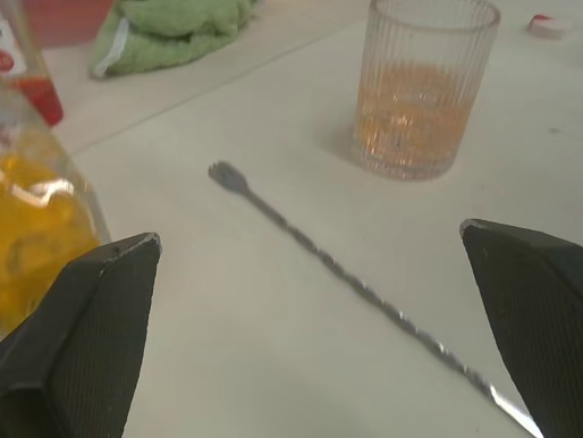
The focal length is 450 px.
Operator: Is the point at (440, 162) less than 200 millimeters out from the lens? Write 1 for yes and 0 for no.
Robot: 0
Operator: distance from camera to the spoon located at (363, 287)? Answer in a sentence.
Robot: From the look of it, the spoon located at (363, 287) is 213 millimeters from the camera.
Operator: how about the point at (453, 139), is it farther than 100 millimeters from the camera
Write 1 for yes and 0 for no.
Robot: 1
